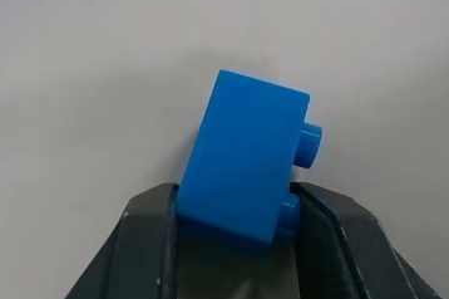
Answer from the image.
The true length of the blue block located at (241, 158), not its pixel size, is 32 millimetres.
The breadth of the blue block located at (241, 158) is about 18 millimetres.
The camera is separated from the blue block located at (241, 158) by 91 millimetres.
